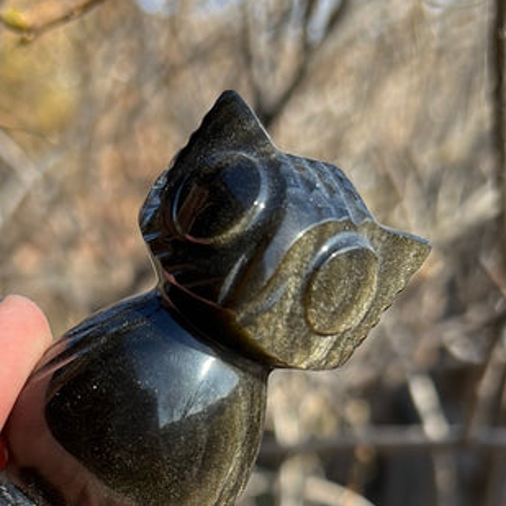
[request] How long is the owl carving's eye at x=341, y=284 in reality? (in millimeters) No need to be exact.
[reply] 14mm
[request] Find the depth of the polished obsidian stone.
A) 183mm
B) 267mm
[reply] A
[request] From the camera, how far is the owl carving's eye at x=341, y=284?
A) 386mm
B) 177mm
C) 841mm
D) 1831mm
[reply] B
